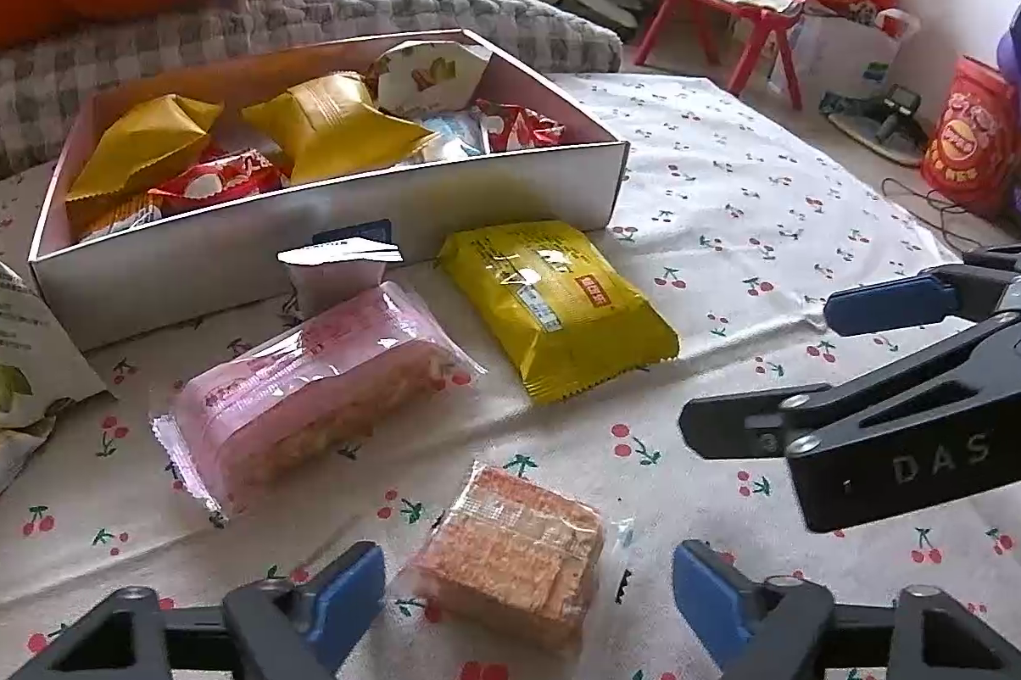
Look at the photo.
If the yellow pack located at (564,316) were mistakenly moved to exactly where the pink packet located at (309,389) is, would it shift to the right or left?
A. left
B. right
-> A. left
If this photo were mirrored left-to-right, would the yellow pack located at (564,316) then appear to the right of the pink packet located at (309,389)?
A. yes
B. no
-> B. no
